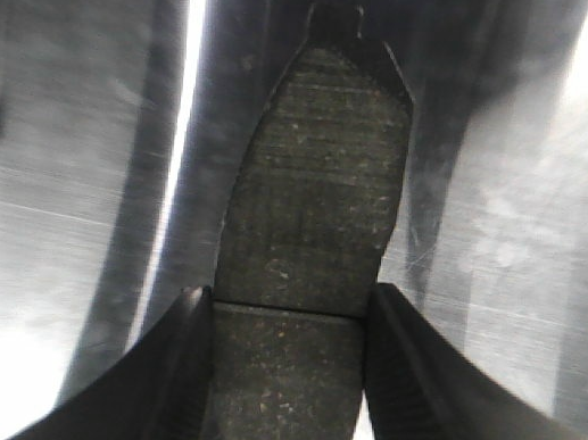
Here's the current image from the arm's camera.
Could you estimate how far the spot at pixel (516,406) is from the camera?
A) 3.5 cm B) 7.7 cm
B) 7.7 cm
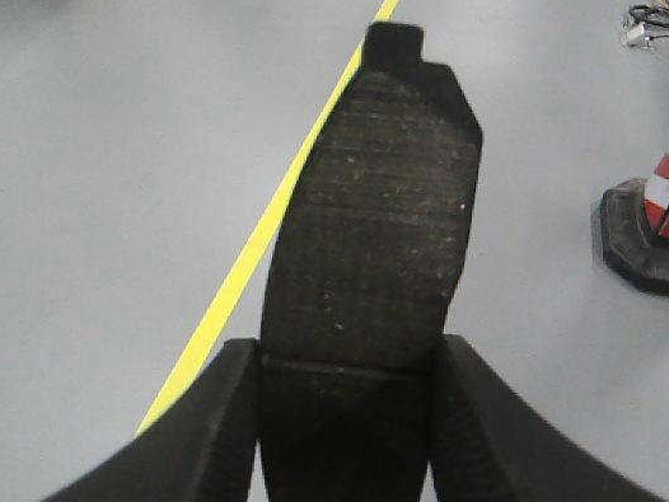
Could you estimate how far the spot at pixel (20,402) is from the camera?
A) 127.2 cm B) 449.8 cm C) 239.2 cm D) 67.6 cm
A) 127.2 cm
